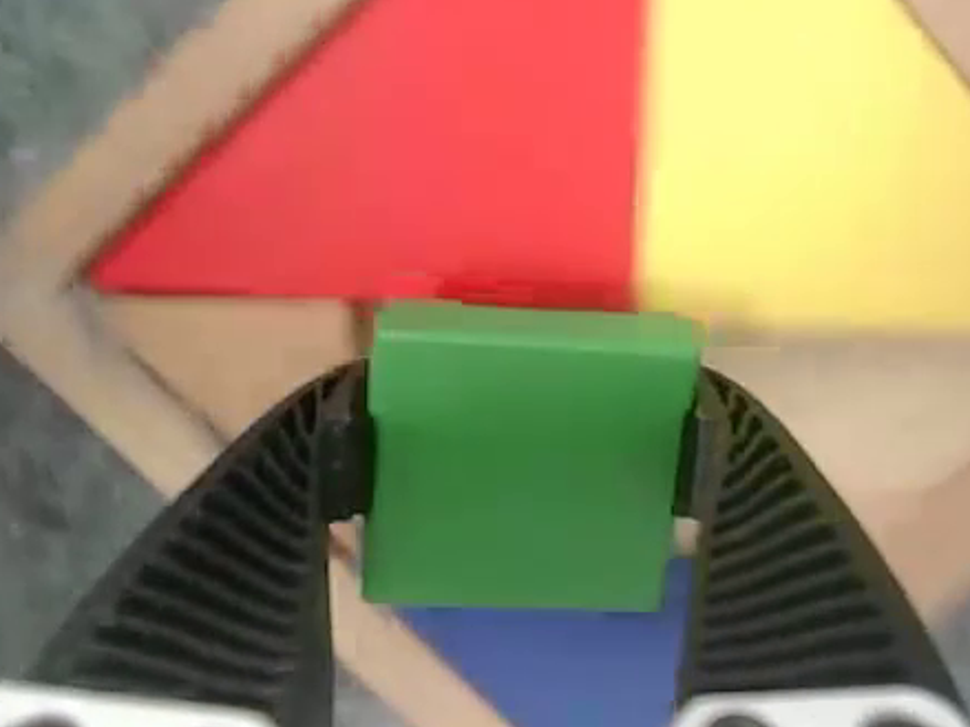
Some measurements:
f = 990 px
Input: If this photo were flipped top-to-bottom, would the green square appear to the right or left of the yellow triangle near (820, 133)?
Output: left
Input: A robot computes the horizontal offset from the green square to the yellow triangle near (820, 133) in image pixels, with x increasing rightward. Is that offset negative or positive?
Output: positive
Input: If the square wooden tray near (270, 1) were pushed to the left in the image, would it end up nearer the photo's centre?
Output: no
